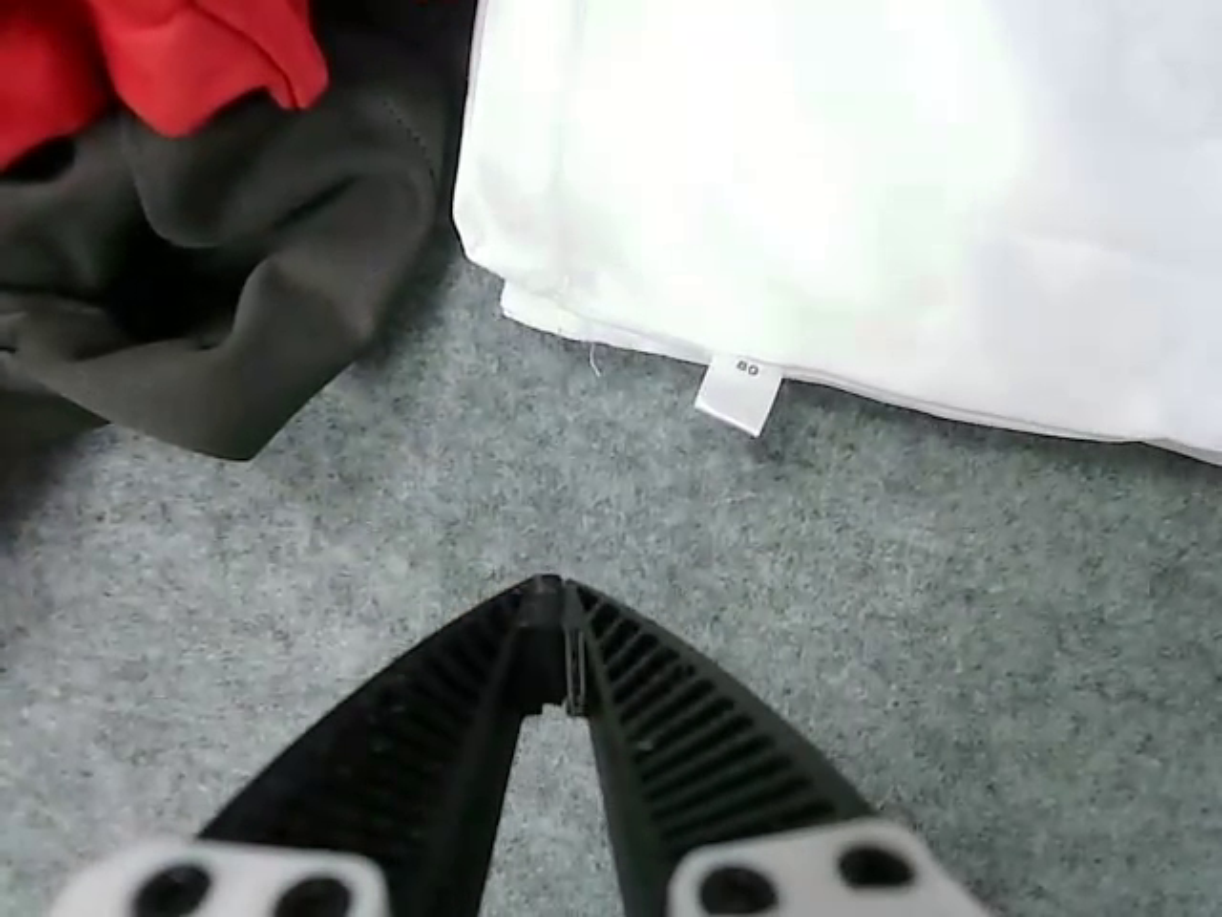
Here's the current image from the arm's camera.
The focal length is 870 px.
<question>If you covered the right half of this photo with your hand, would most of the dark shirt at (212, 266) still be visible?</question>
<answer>Yes.</answer>
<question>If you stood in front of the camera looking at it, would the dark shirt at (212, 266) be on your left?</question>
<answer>No.</answer>
